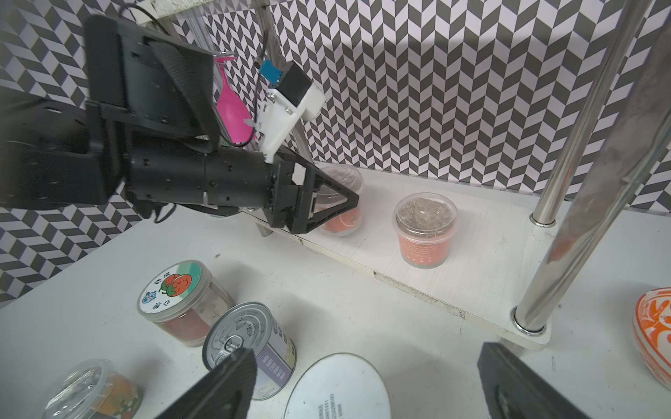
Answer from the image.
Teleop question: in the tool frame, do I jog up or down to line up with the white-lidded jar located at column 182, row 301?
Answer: down
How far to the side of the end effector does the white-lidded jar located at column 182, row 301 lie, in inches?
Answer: 8 inches left
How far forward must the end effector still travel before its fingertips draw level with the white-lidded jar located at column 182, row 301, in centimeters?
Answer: 15 centimeters
